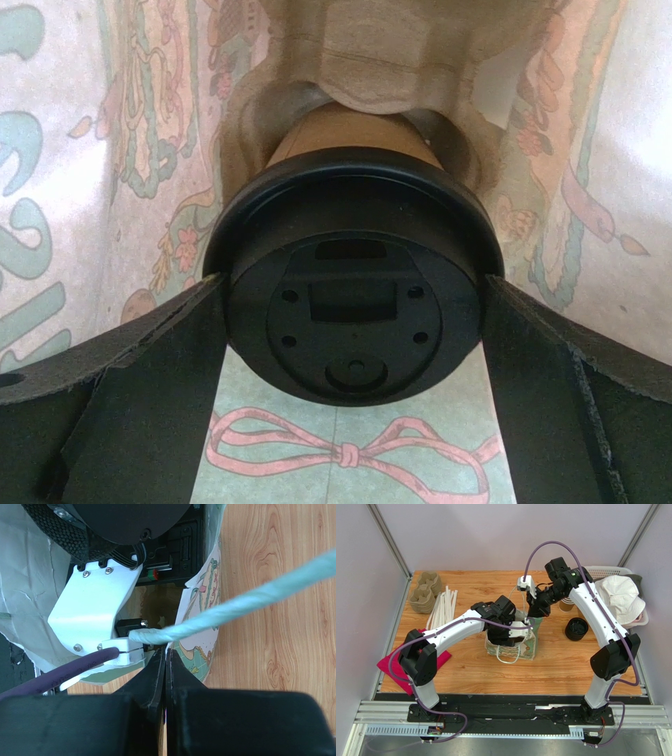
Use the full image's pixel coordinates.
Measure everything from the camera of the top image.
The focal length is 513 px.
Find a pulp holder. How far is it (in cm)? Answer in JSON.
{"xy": [379, 42], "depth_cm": 17.8}
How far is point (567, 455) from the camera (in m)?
0.09
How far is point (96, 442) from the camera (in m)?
0.07
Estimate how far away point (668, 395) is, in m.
0.07
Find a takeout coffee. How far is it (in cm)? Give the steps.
Pixel: (354, 293)
Opposite edges: (251, 181), (467, 354)
Span in pixels = √((467 - 251)² + (354 - 181)²) = 277 px
True span ≈ 7.5 cm
Distance = focal length × true span / span in pixels = 513 × 7.5 / 277 = 13.9 cm
